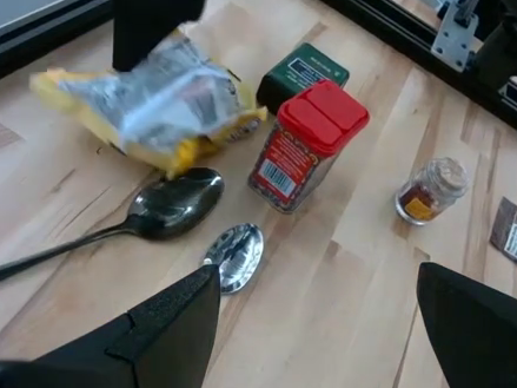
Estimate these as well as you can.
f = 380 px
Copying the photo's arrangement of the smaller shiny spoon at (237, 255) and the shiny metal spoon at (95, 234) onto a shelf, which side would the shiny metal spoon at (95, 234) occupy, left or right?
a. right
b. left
b
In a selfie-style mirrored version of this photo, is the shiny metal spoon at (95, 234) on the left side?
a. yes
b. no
b
